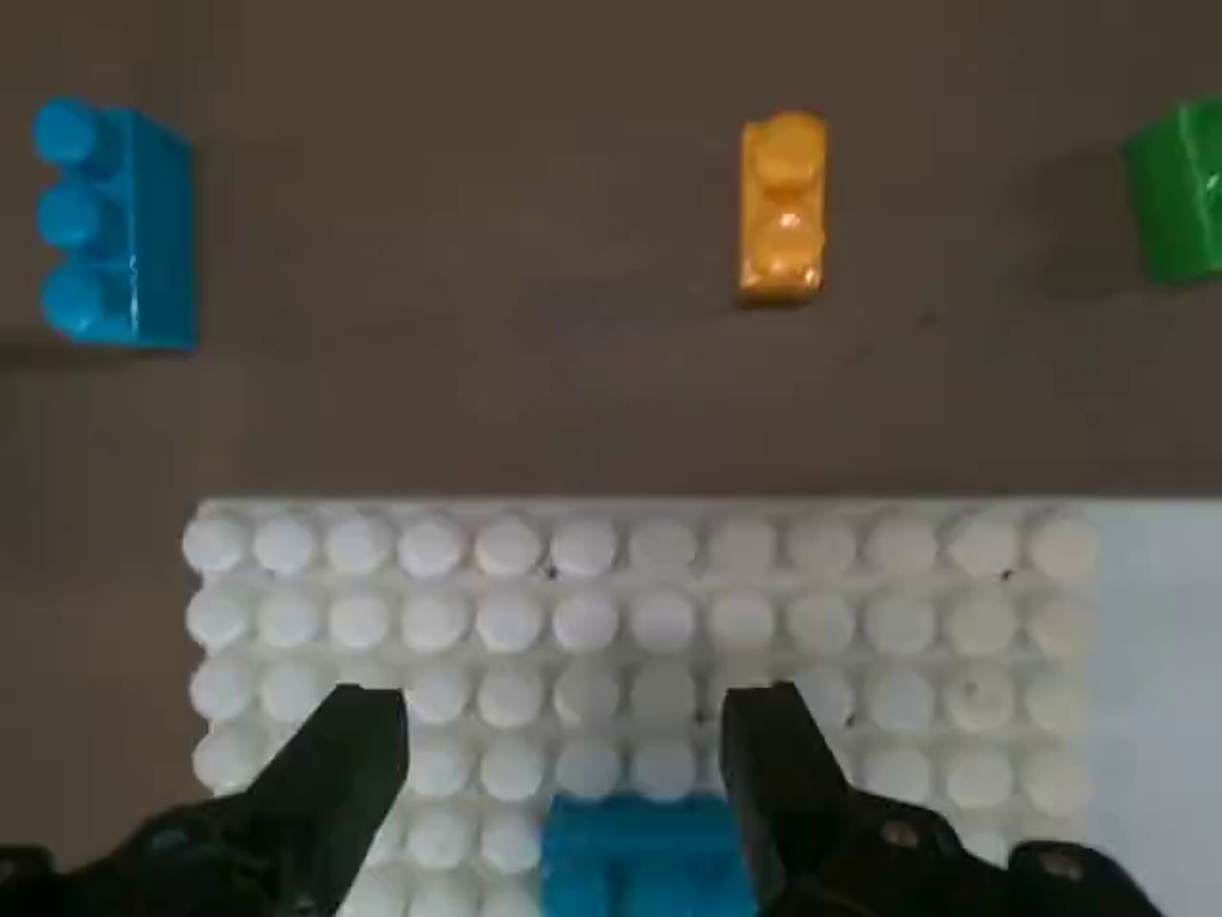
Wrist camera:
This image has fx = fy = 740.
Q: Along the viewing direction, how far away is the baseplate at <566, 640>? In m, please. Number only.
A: 0.300
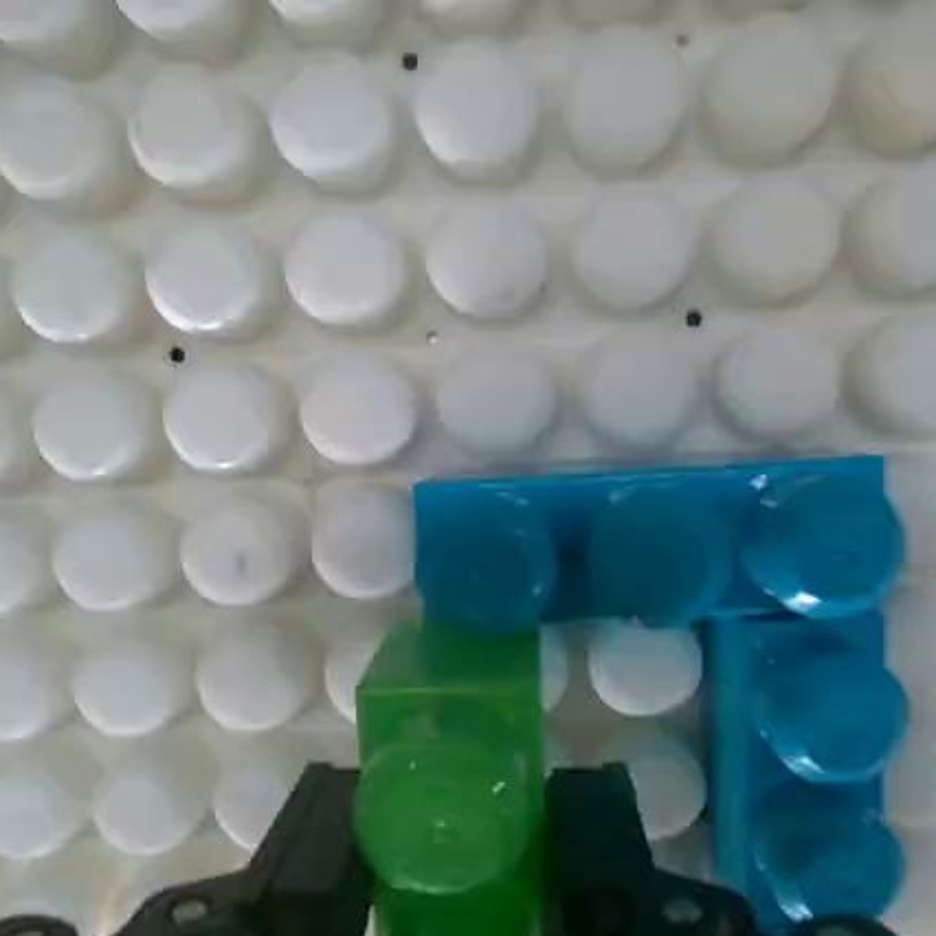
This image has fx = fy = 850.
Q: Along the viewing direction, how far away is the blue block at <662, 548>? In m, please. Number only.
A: 0.159
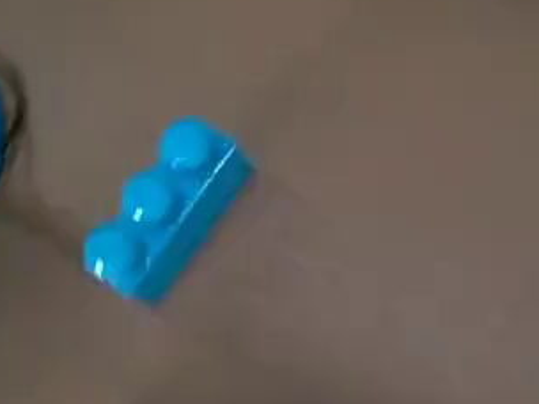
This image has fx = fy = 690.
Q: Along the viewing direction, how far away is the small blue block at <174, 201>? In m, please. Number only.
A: 0.341
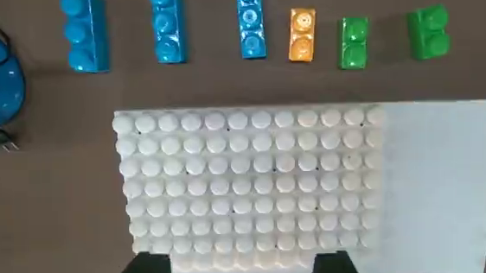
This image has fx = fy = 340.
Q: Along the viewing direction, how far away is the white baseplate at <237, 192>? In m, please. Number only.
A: 0.480
